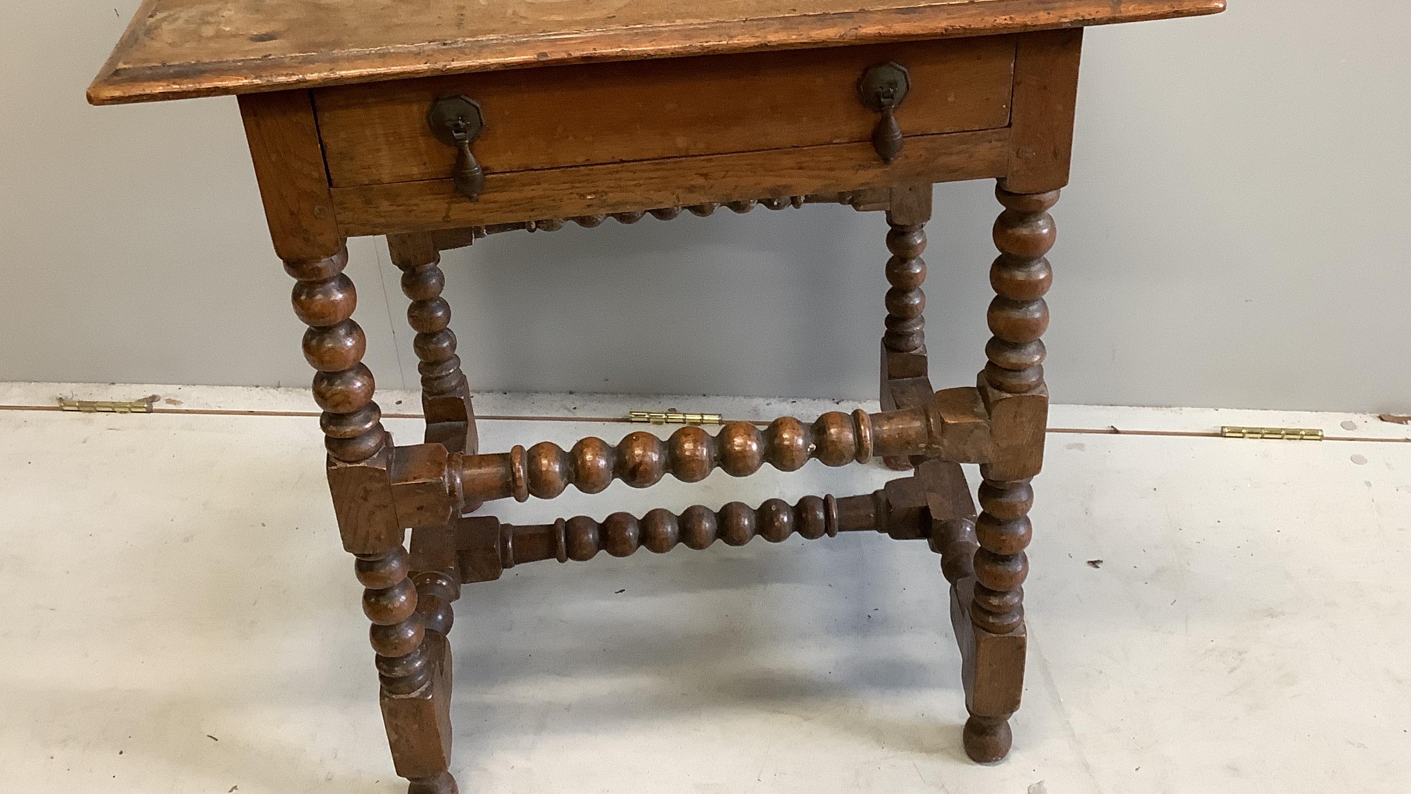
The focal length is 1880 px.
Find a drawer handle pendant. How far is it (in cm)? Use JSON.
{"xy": [460, 135], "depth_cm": 128.1}
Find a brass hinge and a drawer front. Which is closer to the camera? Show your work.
Brass hinge: pixel (1274, 433), depth ≈ 202.9 cm
Drawer front: pixel (659, 110), depth ≈ 130.8 cm
Comparison: 130.8 < 202.9
Answer: drawer front
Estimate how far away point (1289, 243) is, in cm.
196.2
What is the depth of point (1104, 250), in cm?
197.7
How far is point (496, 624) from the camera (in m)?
1.784
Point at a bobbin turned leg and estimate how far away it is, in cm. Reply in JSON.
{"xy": [378, 540], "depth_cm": 144.6}
